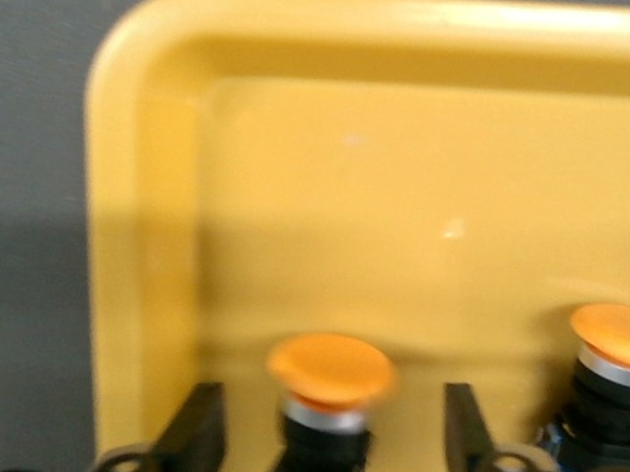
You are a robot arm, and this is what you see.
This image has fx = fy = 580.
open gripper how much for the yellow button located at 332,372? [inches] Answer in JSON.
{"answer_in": 1.6}
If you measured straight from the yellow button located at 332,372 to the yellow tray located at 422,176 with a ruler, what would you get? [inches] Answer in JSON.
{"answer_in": 2.8}
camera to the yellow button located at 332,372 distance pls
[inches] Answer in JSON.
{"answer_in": 7.2}
